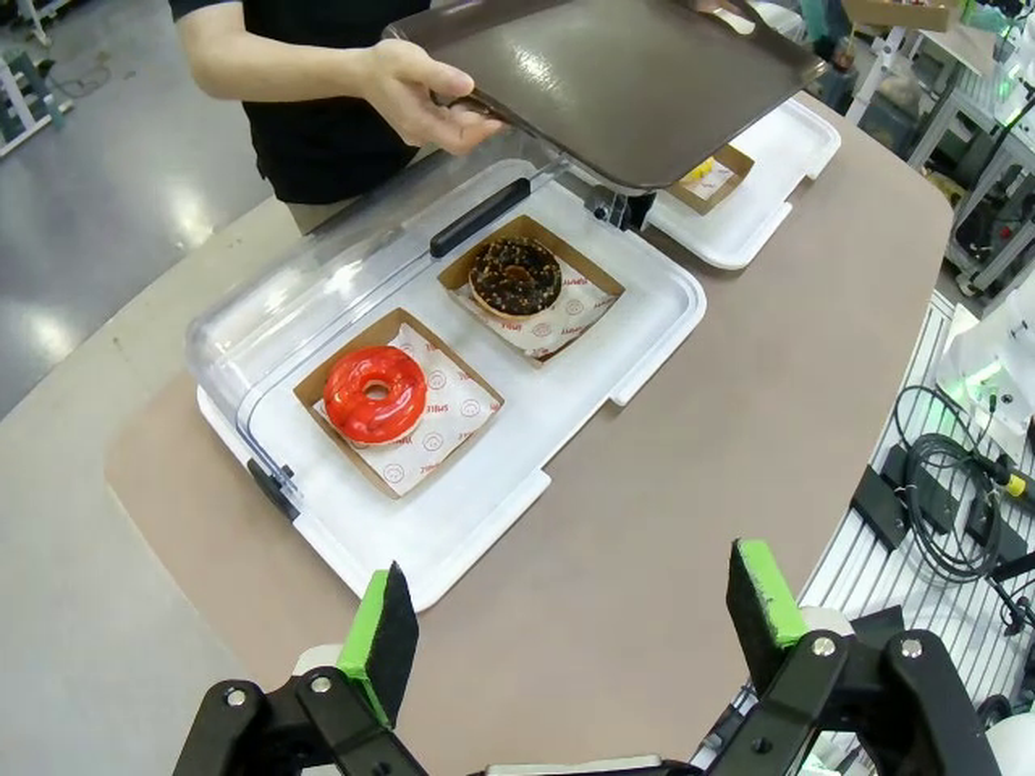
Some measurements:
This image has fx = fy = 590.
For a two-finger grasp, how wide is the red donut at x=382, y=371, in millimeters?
roughly 89 millimetres

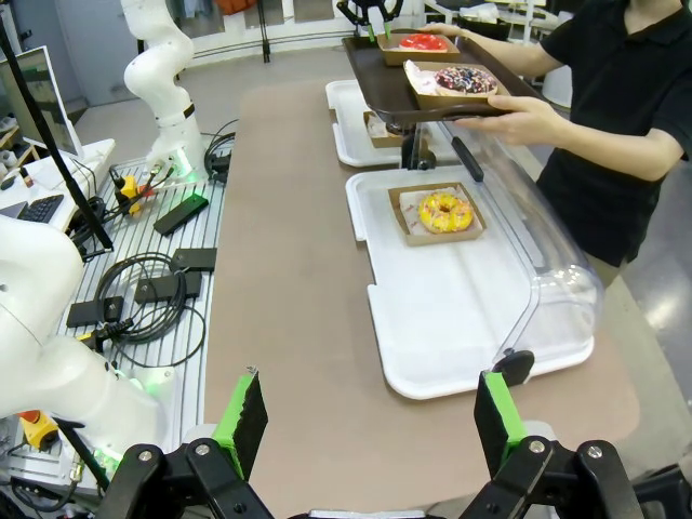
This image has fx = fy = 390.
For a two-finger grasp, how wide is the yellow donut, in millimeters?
roughly 93 millimetres

